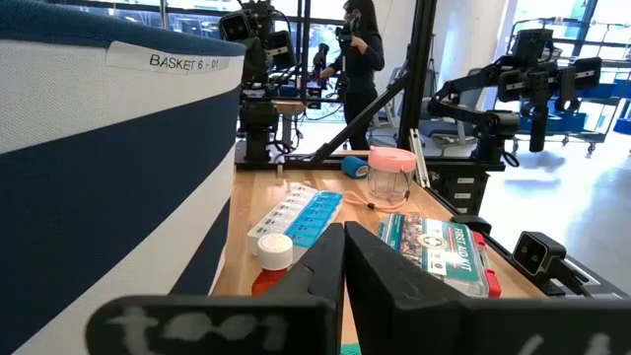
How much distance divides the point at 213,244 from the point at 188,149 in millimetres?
129

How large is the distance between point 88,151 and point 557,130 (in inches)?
191.39

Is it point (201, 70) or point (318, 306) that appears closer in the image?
point (318, 306)

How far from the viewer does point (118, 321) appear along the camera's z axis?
3.5cm

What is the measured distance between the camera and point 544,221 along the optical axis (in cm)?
225.9

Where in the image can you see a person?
(360, 49)

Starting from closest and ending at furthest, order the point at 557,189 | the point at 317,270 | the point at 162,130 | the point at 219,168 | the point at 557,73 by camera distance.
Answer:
the point at 317,270, the point at 162,130, the point at 219,168, the point at 557,73, the point at 557,189

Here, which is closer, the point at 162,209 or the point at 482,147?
the point at 162,209

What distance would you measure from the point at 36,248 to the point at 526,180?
357.7 centimetres

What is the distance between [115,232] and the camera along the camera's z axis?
0.14 metres

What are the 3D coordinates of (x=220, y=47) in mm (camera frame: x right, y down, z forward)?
(-70, -95, 227)

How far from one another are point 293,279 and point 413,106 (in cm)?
75.7

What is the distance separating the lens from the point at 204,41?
0.20 meters

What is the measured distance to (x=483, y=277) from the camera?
35.2 cm

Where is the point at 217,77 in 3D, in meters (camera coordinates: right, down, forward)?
(-0.074, -0.076, 0.236)

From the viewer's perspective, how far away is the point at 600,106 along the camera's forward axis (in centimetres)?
374.0

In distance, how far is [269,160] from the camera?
2.540 feet

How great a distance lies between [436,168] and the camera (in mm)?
842
